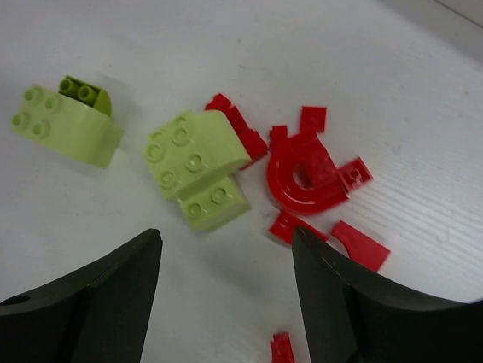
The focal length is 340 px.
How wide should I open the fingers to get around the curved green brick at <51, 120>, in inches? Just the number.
1.2
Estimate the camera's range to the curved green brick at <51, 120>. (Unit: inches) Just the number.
7.5
